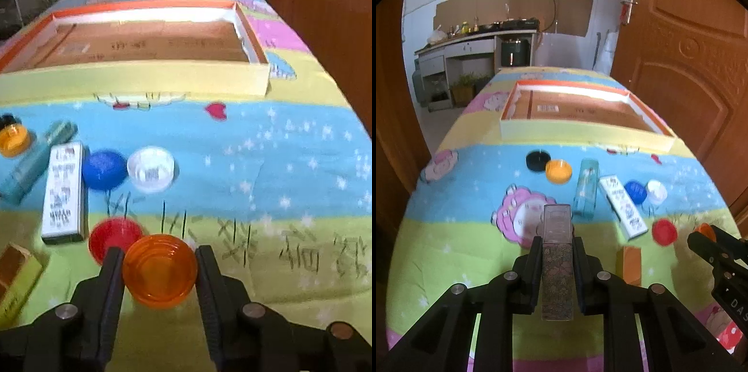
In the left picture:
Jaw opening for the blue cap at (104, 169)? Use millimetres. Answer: Roughly 30 mm.
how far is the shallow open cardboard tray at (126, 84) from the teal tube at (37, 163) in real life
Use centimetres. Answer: Somewhere around 11.3 cm.
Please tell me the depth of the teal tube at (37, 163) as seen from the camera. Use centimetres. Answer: Depth: 20.5 cm.
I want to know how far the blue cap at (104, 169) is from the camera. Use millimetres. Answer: It's about 190 mm away.
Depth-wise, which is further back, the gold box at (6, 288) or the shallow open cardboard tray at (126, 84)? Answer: Looks like the shallow open cardboard tray.
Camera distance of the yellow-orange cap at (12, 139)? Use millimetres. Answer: Around 223 mm.
